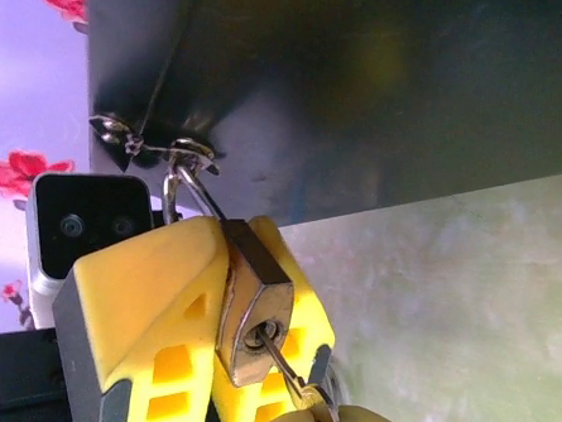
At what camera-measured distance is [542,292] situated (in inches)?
6.30

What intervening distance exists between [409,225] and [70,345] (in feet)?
0.527

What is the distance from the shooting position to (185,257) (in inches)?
4.11

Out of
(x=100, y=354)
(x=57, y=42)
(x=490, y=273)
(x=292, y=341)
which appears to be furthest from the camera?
(x=57, y=42)

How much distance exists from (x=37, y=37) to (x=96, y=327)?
2.499 feet

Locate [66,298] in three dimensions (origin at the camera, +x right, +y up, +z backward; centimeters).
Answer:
(-5.4, -2.2, -12.5)

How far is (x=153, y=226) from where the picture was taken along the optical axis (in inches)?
7.75

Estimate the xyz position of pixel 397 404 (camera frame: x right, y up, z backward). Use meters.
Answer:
(0.059, -0.098, -0.240)

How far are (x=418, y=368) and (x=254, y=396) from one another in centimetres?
12.8

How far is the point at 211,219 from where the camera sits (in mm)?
109

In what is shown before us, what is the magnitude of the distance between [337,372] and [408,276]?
0.100 metres

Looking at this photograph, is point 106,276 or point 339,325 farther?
point 339,325

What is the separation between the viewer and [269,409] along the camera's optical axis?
0.127 m

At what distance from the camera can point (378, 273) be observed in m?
0.259

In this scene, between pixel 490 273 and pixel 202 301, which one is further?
pixel 490 273

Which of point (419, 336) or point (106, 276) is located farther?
point (419, 336)

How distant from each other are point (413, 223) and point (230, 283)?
146 mm

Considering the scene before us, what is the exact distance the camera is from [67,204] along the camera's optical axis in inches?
7.20

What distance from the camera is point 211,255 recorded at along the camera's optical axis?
102mm

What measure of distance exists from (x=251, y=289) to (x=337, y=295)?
0.213 m

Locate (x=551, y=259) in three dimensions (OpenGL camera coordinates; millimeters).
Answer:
(90, -16, -157)

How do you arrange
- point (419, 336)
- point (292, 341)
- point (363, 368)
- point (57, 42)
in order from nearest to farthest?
point (292, 341)
point (419, 336)
point (363, 368)
point (57, 42)

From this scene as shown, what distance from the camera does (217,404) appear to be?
129 mm
